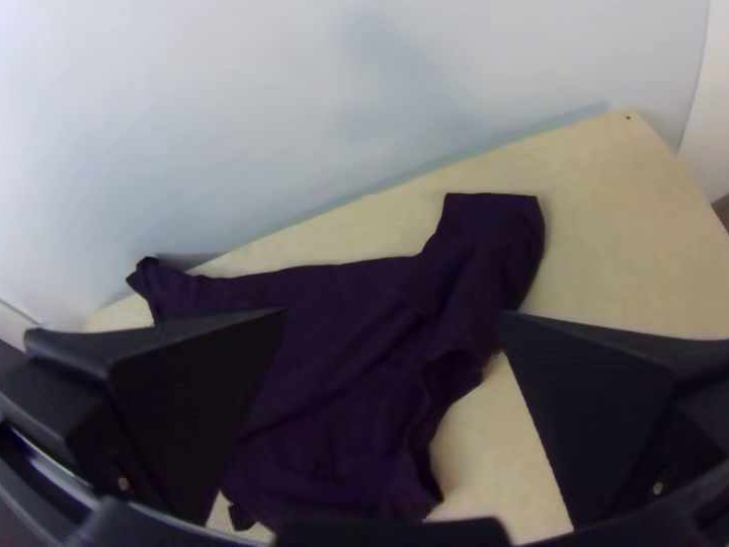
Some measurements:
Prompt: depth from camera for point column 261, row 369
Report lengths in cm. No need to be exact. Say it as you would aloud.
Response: nine centimetres

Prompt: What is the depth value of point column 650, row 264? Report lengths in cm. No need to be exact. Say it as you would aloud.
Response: twenty-six centimetres

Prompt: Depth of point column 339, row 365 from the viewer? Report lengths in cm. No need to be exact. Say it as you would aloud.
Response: thirty-six centimetres

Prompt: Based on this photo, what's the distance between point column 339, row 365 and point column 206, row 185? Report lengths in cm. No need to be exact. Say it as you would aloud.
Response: thirty-two centimetres

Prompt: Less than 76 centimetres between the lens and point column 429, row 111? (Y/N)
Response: Y

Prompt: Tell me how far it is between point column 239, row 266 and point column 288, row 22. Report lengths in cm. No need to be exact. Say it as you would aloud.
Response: thirty-five centimetres

